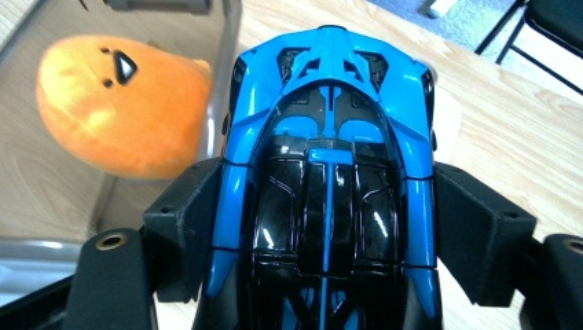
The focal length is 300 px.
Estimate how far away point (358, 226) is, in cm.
7.9
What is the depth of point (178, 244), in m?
0.06
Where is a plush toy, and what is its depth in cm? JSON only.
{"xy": [123, 92], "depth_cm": 21.3}
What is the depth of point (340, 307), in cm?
7.6
